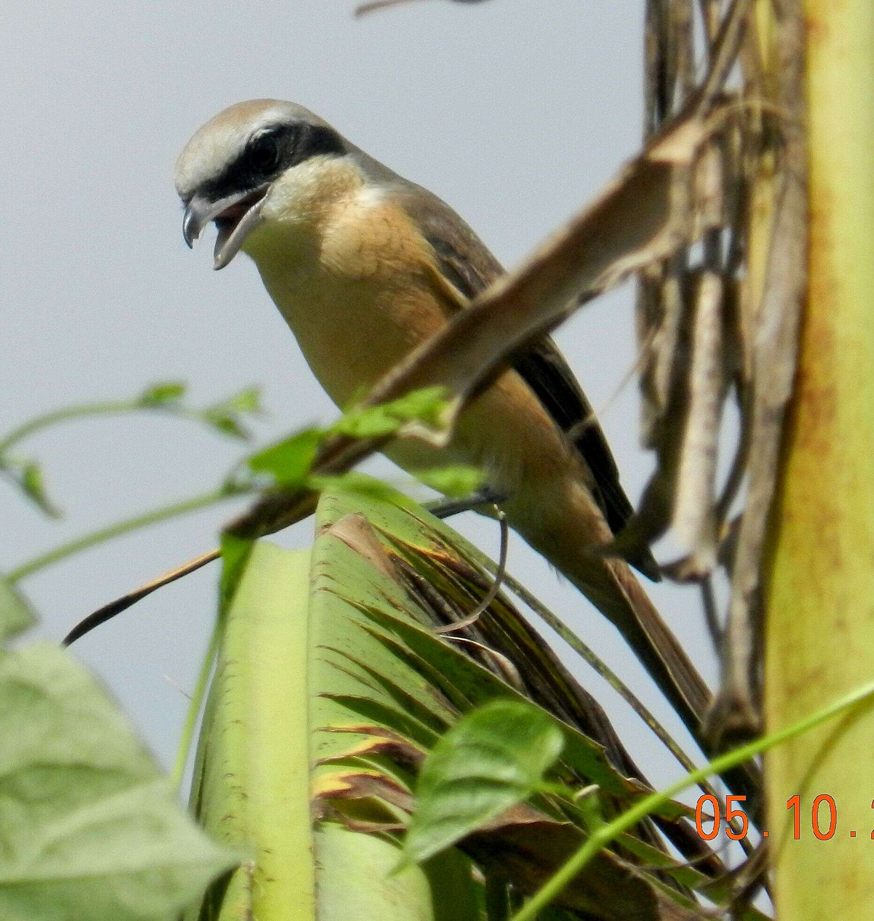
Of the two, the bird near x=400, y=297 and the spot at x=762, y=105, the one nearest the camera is the spot at x=762, y=105.
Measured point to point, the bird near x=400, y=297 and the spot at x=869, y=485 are 19 cm apart.
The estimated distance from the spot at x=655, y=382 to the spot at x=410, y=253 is 19 cm.
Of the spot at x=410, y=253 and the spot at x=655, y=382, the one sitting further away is the spot at x=410, y=253.
